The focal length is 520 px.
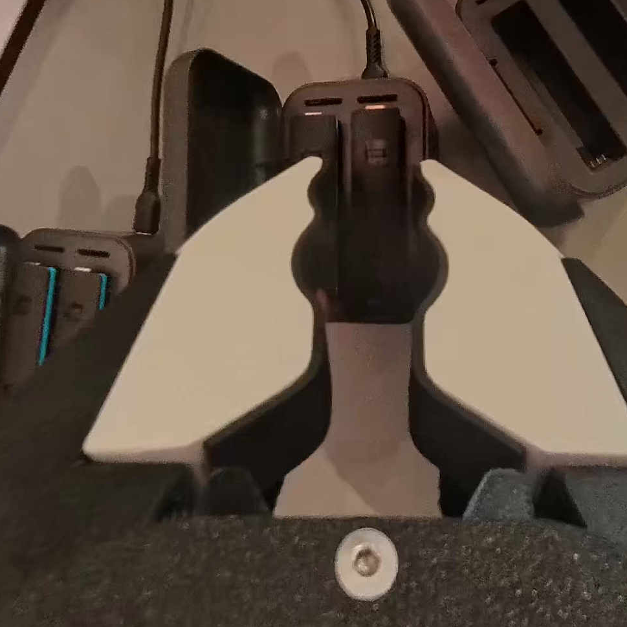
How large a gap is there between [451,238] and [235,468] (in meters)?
0.06

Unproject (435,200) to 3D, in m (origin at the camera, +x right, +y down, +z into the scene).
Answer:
(0.026, -0.024, 0.104)

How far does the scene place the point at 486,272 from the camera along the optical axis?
88 mm

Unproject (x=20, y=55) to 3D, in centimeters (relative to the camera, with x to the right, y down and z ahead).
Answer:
(-13.9, -12.5, 24.6)

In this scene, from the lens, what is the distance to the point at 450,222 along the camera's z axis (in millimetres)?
99

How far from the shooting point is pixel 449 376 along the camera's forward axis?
0.07 meters

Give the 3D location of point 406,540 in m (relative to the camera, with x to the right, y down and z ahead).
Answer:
(0.010, 0.021, 0.056)

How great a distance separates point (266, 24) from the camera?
0.21 meters

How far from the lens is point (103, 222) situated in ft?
0.80

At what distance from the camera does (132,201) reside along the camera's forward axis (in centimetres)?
23.7

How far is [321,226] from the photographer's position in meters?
0.15

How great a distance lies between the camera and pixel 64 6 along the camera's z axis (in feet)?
0.78

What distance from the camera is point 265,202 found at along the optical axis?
10.7 cm
